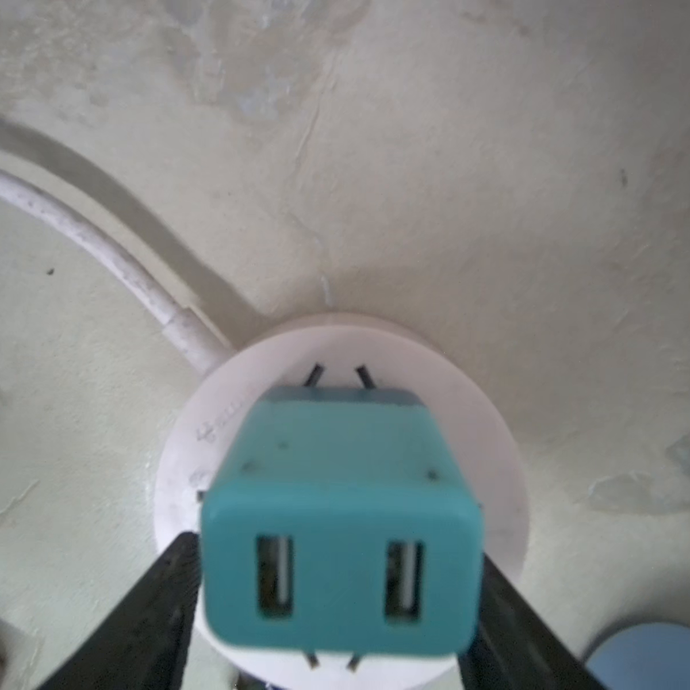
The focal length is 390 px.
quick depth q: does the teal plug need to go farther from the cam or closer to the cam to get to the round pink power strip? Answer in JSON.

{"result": "farther"}

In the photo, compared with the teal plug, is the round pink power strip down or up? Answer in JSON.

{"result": "up"}

